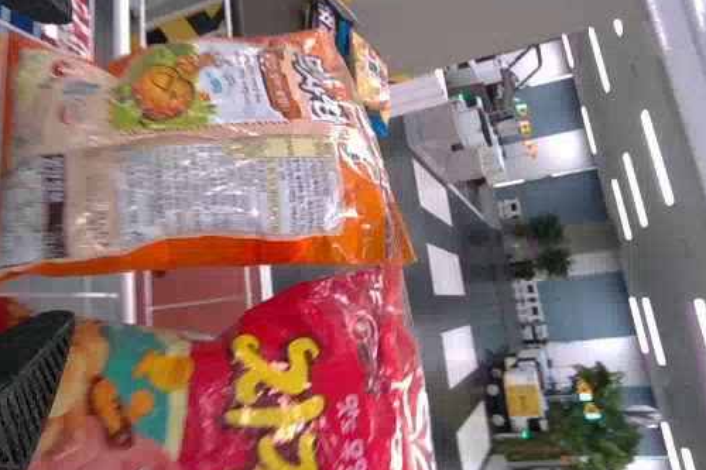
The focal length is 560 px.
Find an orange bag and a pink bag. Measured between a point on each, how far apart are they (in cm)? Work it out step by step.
Orange bag: pixel (218, 153), depth ≈ 29.0 cm
Pink bag: pixel (263, 395), depth ≈ 25.8 cm
Difference in the image plane ≈ 11.6 cm
Depth difference = 29.0 − 25.8 = 3.2 cm
Total distance = √(difference in the image plane² + depth difference²) = √(11.6² + 3.2²) = 12.0 cm
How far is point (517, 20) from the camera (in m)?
1.86
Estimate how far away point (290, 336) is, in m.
0.28
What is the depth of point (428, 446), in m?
0.28
